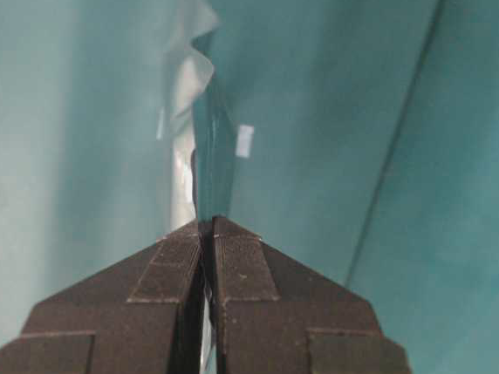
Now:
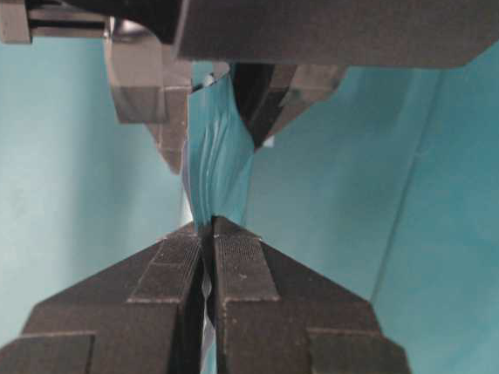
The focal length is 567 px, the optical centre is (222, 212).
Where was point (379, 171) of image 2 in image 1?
[348, 187]
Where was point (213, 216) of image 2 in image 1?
on the gripper
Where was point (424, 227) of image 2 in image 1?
[388, 244]
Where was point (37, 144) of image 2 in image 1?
[25, 141]
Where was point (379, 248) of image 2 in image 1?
[345, 262]
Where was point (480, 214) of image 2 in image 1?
[441, 234]
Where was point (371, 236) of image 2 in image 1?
[338, 250]
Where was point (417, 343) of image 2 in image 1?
hidden
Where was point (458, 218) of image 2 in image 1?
[420, 237]
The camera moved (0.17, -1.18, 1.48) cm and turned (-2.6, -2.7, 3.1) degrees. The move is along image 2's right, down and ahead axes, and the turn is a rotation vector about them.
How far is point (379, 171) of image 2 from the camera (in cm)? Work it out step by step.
In image 1: (348, 187)
Lens distortion: small
Corrected for the turn = (348, 187) rotated by (2.6, 2.7, -3.1) degrees = (375, 153)
Disparity in y = 153 − 171 = -18 px
Pixels from centre = 153 − 212 = -59 px
Depth = (focal length × move down − pixels from centre × move ahead) / disparity = (567 × (-1.18) − (-59) × 1.48) / (-18) = (-669.06 − (-87.32)) / (-18) = -581.74 / (-18) = 32.3 cm
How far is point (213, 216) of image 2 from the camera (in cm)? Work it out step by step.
In image 1: it moves with the camera, so can't triangulate
Depth ≈ 14.9 cm
